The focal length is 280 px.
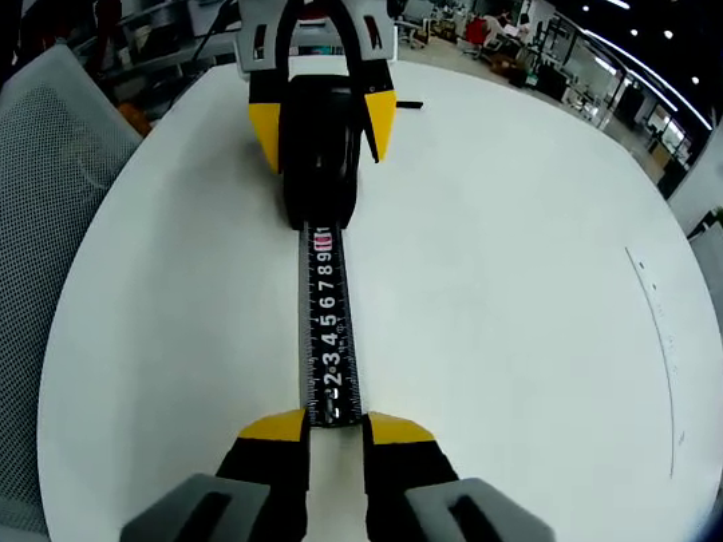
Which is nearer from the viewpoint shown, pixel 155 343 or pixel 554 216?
pixel 155 343

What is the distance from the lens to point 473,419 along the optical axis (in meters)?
0.127

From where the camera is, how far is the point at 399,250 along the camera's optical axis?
0.179 meters

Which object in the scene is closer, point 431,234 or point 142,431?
point 142,431

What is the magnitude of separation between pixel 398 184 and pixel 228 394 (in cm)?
18.7

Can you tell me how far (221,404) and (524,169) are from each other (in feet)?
1.136

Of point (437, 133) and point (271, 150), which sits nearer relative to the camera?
point (271, 150)

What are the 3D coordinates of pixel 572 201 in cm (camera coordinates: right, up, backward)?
(24.8, 8.3, -25.6)

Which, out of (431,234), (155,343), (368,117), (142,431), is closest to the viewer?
(142,431)

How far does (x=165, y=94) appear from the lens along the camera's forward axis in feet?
3.243

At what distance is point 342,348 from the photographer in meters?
0.132

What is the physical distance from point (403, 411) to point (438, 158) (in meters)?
0.217

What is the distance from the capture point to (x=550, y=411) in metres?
0.131

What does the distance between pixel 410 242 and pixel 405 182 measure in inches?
2.43

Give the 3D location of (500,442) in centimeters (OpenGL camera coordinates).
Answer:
(7.8, -9.2, -12.1)

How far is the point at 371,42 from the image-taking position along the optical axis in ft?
0.432

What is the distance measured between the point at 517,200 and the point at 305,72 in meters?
0.345

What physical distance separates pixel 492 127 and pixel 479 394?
1.081 ft

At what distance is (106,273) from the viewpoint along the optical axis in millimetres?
142

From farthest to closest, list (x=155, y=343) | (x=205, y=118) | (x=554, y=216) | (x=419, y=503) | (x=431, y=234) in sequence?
(x=205, y=118), (x=554, y=216), (x=431, y=234), (x=155, y=343), (x=419, y=503)

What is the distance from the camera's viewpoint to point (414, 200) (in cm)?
20.7

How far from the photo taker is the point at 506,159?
26.9cm

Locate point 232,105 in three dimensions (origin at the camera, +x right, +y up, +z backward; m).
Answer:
(-0.153, 0.205, -0.276)
